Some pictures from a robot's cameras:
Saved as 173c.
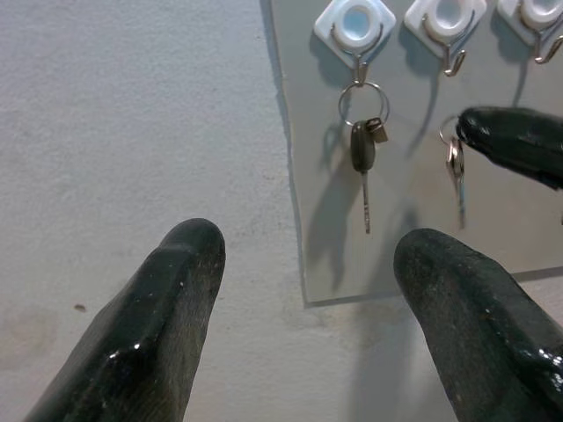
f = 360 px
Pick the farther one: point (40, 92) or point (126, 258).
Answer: point (126, 258)
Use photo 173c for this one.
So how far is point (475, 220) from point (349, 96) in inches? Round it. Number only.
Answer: 6
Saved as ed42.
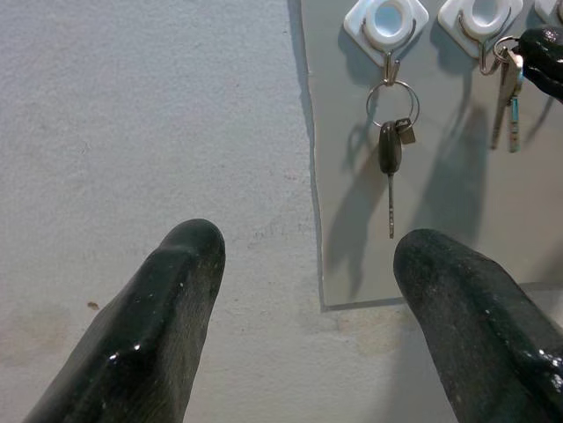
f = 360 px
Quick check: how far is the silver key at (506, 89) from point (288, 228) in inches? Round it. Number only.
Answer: 7
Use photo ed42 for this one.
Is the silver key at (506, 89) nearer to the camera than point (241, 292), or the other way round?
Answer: silver key at (506, 89)
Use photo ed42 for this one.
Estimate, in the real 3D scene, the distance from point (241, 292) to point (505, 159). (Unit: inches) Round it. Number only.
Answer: 9
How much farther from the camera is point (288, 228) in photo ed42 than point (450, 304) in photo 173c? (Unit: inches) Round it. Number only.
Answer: 8
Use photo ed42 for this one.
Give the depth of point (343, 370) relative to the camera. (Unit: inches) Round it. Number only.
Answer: 13
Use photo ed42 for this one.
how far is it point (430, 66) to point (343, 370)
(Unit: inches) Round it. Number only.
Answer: 10
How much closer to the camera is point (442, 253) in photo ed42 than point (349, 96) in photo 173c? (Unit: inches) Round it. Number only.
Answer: 7
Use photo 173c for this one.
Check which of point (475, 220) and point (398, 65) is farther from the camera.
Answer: point (475, 220)
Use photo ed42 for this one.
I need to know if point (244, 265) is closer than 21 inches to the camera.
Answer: yes
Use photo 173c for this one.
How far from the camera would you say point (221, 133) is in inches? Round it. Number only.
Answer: 10
